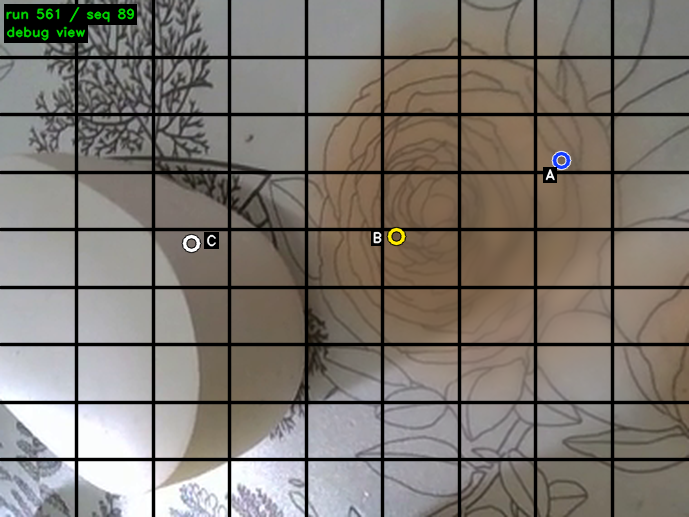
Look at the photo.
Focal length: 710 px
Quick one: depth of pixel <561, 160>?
7.8cm
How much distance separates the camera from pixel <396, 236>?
9.2cm
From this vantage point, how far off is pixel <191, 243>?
8.8cm
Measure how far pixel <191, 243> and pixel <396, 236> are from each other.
2.6cm
